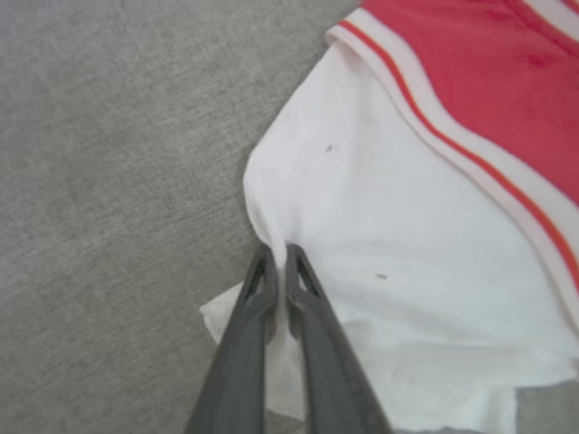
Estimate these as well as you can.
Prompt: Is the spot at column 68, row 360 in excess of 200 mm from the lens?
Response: No.

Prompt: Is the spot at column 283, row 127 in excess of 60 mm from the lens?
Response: Yes.

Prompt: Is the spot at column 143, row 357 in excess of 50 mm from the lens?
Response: Yes.

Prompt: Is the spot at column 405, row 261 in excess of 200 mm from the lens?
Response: No.

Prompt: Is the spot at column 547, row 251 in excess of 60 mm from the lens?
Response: Yes.

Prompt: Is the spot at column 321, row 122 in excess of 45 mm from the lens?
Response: Yes.

